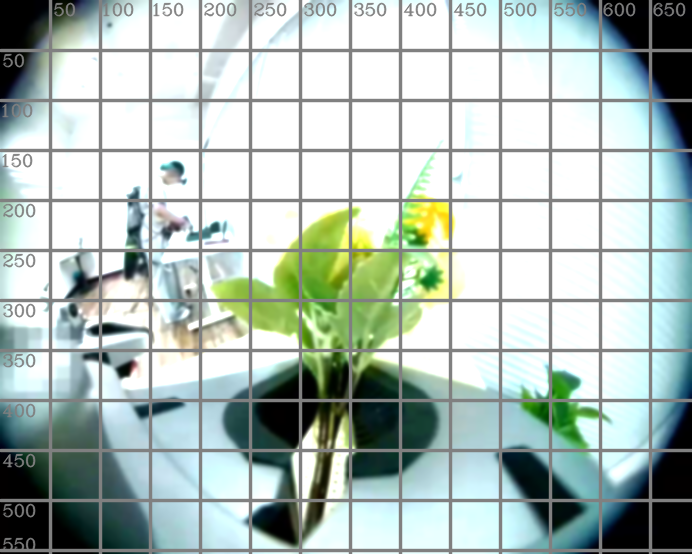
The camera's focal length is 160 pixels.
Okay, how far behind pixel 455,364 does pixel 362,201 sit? 0.197 meters
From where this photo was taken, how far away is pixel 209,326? 1.278 meters
